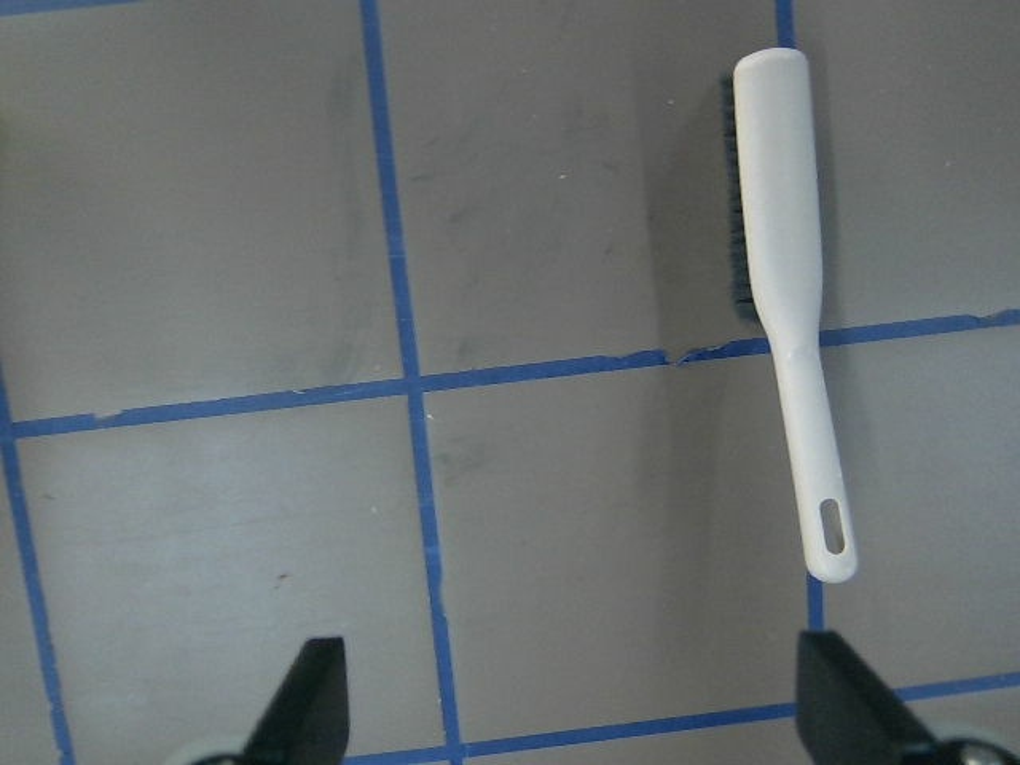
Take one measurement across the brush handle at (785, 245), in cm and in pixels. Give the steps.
Actual size: about 26.9 cm
Endpoints: (766, 49), (818, 577)
Size in the image = sqrt((818 - 766)^2 + (577 - 49)^2) = 531 px
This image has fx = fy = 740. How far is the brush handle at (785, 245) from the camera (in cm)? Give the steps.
Depth = focal length * actual size / size in the image = 740 * 26.9 / 531 = 37.5 cm
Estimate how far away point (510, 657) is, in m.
0.47
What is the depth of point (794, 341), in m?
0.38
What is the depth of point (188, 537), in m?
0.45
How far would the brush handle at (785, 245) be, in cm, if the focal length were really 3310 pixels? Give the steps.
Depth = focal length * actual size / size in the image = 3310 * 26.9 / 531 = 167.7 cm
